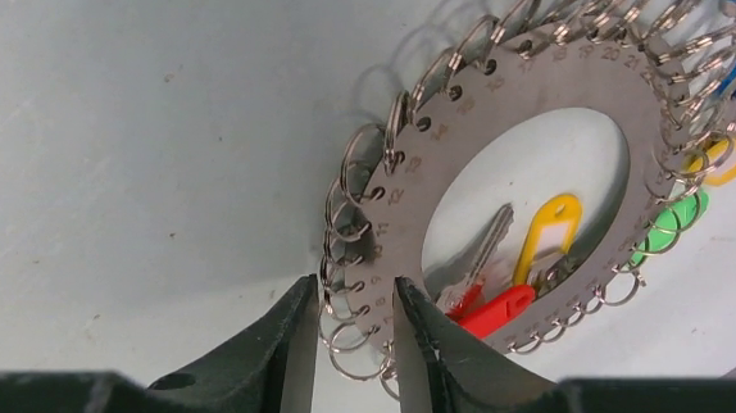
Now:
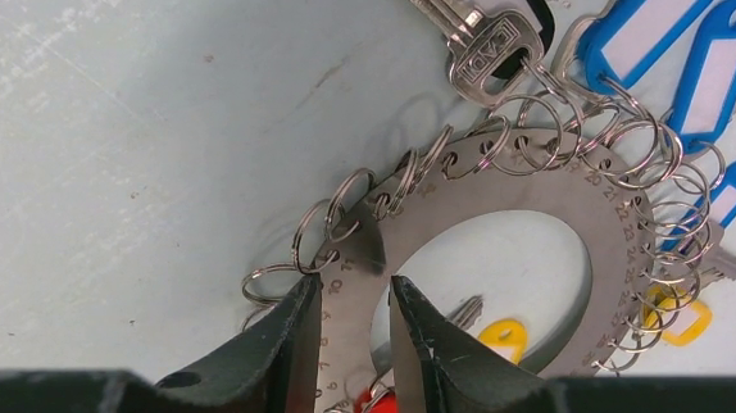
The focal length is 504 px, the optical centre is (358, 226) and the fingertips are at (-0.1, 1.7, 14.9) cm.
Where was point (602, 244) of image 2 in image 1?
[632, 114]
